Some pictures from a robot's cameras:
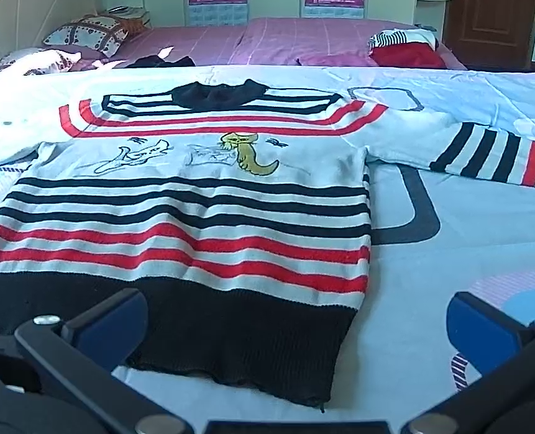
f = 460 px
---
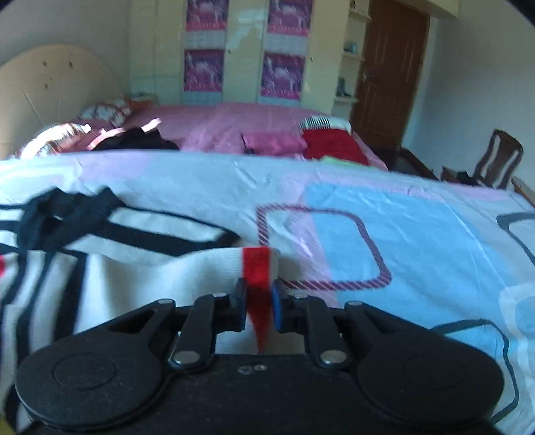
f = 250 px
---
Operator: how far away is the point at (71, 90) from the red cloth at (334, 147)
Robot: approximately 68.4 inches
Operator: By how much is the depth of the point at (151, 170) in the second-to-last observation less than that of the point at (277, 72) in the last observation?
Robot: 56.6 inches
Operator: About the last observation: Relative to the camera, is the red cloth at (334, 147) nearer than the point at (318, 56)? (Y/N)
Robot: Y
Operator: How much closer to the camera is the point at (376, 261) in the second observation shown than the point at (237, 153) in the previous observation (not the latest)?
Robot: 14.2 inches
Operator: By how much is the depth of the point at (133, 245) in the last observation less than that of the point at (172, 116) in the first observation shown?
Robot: 19.1 inches
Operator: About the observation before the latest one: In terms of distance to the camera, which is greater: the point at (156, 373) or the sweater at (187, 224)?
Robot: the sweater at (187, 224)
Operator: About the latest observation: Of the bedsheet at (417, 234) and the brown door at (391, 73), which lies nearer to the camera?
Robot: the bedsheet
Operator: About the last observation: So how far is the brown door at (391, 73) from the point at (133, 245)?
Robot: approximately 125.8 inches
